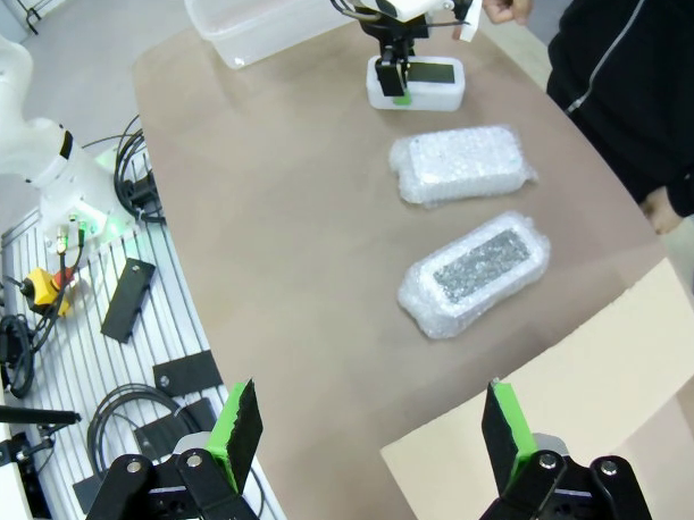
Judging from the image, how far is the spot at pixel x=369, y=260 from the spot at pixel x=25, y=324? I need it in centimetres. 69.8 centimetres.
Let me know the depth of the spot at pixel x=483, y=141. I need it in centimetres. 47.6 centimetres.
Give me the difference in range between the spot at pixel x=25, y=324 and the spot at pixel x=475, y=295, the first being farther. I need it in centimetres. 22.9 centimetres.
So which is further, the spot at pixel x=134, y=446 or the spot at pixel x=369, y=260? The spot at pixel x=134, y=446.
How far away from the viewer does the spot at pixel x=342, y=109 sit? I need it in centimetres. 58.1 centimetres.
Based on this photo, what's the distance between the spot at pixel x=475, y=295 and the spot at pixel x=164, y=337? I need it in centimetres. 50.6 centimetres.
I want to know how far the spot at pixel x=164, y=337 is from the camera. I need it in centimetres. 64.1 centimetres.
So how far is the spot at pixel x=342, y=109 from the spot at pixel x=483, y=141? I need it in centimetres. 21.7 centimetres.
